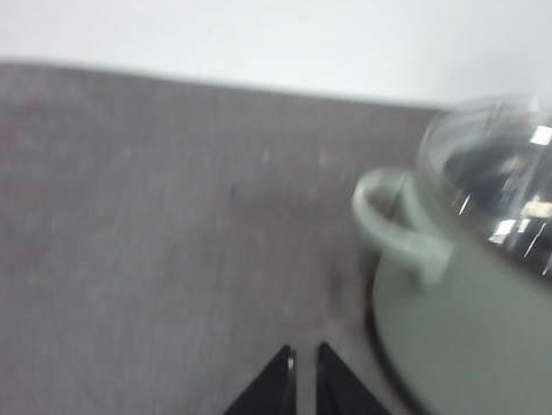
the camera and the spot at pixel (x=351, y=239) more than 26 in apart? no
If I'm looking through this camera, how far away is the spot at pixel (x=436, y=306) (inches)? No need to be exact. 10 in
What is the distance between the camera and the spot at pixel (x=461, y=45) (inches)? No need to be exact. 28 in
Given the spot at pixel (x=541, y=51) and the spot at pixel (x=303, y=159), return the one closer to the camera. the spot at pixel (x=303, y=159)
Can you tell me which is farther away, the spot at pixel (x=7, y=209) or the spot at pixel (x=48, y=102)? the spot at pixel (x=48, y=102)
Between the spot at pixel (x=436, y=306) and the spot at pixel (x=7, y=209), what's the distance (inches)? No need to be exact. 14 in
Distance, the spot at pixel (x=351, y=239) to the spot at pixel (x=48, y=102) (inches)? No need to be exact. 16 in
